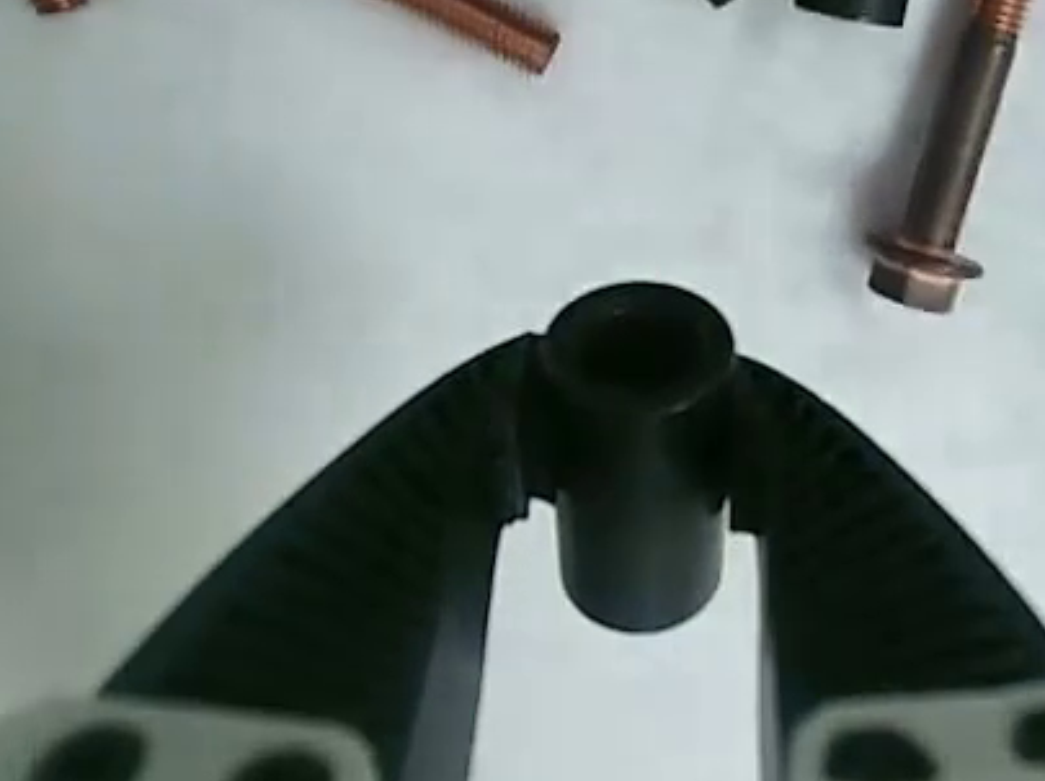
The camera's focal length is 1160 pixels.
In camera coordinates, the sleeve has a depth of 12 cm.
